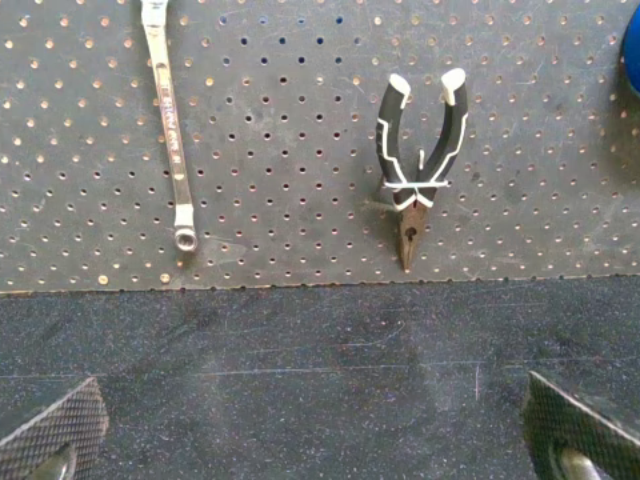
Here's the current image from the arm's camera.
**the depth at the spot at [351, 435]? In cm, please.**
25.6 cm

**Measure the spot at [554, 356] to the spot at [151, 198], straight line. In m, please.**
0.320 m

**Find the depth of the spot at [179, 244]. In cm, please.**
33.5 cm

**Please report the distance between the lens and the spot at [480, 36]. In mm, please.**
302 mm

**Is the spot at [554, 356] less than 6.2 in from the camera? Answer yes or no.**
no

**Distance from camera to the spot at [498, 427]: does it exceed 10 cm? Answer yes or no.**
yes

